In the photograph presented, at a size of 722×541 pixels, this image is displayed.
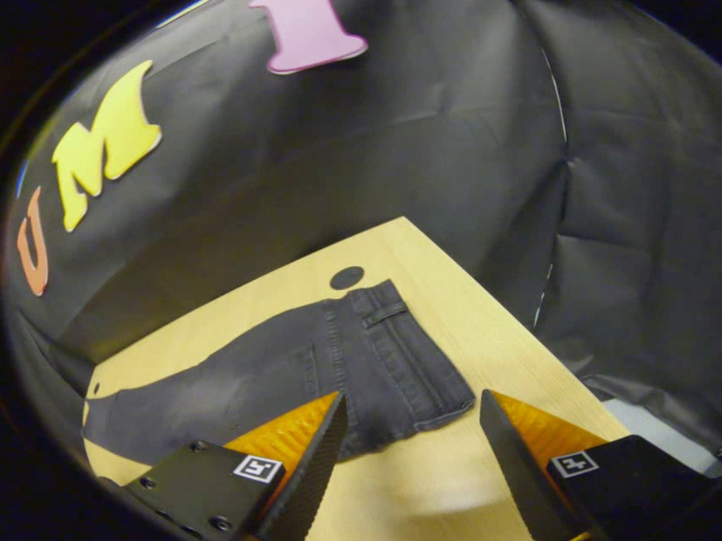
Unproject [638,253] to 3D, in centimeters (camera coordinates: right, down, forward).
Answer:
(58.6, -5.6, 36.6)

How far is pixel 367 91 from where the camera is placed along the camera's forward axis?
0.370 m

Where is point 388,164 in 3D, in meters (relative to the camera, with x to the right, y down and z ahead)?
(0.043, -0.213, 0.455)

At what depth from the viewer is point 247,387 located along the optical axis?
0.244m

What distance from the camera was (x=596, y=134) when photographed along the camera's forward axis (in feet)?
1.060

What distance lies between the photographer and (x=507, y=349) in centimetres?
17.9

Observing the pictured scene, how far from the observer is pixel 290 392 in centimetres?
21.9

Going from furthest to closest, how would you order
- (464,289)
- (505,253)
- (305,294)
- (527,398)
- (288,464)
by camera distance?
(505,253)
(305,294)
(464,289)
(527,398)
(288,464)

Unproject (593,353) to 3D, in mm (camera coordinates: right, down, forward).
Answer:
(688, 280, 575)

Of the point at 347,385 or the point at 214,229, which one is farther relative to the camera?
the point at 214,229

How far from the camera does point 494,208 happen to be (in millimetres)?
480

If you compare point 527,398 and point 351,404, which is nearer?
point 527,398

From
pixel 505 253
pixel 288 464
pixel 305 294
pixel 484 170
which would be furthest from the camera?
pixel 505 253

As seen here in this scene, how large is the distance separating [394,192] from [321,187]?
5.25 inches

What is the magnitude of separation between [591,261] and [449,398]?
59.2cm

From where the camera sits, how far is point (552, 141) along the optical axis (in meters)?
0.398

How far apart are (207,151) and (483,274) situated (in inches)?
23.65

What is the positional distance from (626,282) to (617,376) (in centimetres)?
39.8

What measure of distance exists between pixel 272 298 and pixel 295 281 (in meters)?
0.049

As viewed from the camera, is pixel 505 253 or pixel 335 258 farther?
pixel 505 253

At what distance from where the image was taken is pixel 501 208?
18.84 inches

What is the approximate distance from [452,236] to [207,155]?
48.4cm

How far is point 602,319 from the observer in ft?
1.684
